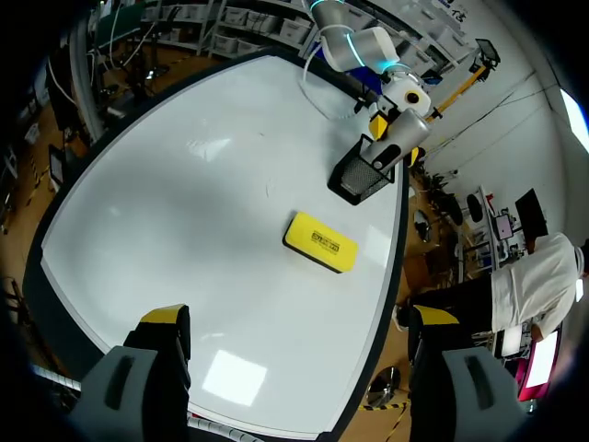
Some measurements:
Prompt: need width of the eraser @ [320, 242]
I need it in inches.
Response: 2.1 in

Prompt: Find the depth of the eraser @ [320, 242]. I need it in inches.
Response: 10.7 in

